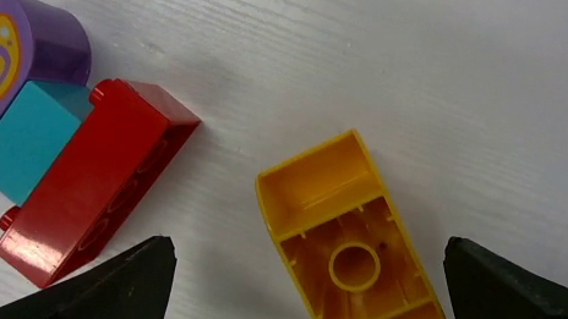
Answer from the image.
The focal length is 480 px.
- Suppose the red brick at [97, 182] is slid to the left in the camera's view while the gripper stays still. Relative to the gripper, is the red brick at [97, 182] moving away from it or toward it?
[a] toward it [b] away from it
- b
- Measuring horizontal pixel position from the image's left edge, is the red brick at [97, 182] farther from that edge than the upside-down yellow brick at [347, 249]?
[a] no [b] yes
- a
